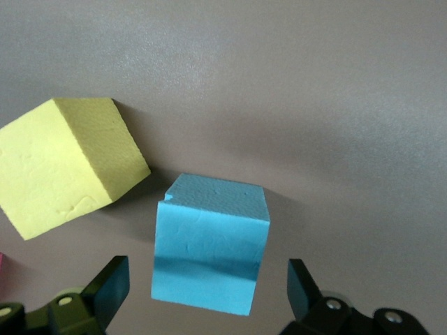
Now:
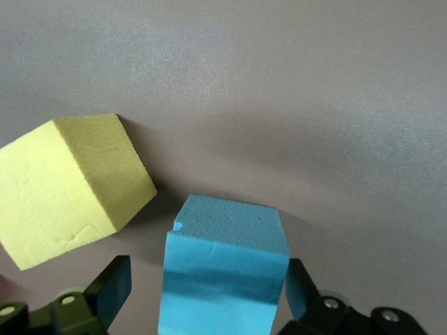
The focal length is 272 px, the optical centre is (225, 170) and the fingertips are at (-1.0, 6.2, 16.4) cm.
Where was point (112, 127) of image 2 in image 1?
[108, 110]
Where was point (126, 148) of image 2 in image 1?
[120, 130]
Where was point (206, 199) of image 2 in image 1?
[196, 177]
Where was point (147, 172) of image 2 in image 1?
[140, 153]
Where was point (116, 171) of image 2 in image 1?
[111, 149]
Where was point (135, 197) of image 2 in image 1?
[129, 174]
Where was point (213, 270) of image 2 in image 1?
[200, 236]
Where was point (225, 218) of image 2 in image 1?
[212, 193]
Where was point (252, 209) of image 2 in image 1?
[239, 186]
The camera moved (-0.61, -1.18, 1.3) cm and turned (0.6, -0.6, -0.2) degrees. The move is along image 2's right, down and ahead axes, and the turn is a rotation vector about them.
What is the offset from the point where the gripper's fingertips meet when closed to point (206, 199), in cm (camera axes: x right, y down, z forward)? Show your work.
Match in image 1: (196, 177)
Lens distortion: small
Without the rotation = (196, 177) rotated by (-0.6, 0.6, 0.2) degrees = (199, 180)
Parallax in y = 180 - 199 = -19 px
Pixels from centre = 180 - 170 = 10 px
Depth = (focal length * move down - pixels from centre * move ahead) / parallax = (272 * (-1.18) - 10 * 1.3) / (-19) = (-320.96 - 13) / (-19) = -333.96 / (-19) = 17.6 cm
Right of the camera = (x - centre x) * depth / focal length = (206 - 225) * 17.6 / 272 = -1.2 cm
Down from the camera = (y - centre y) * depth / focal length = (199 - 170) * 17.6 / 272 = 1.9 cm
Offset = (right, down, depth) - fingertips = (-1.2, 1.9, 17.6) - (-1.0, 6.2, 16.4) = (-0.2, -4.3, 1.2) cm
Between the fingers? no
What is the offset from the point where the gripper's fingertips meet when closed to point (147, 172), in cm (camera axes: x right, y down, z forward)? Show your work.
Match in image 1: (140, 153)
Lens distortion: small, but the point shifts too little to triangulate reliably
Depth: about 18.4 cm
Right of the camera = (x - centre x) * depth / focal length = (147 - 225) * 18.4 / 272 = -5.3 cm
Down from the camera = (y - centre y) * depth / focal length = (172 - 170) * 18.4 / 272 = 0.1 cm
Offset = (right, down, depth) - fingertips = (-5.3, 0.1, 18.4) - (-1.0, 6.2, 16.4) = (-4.3, -6.1, 2.0) cm
Between the fingers? no
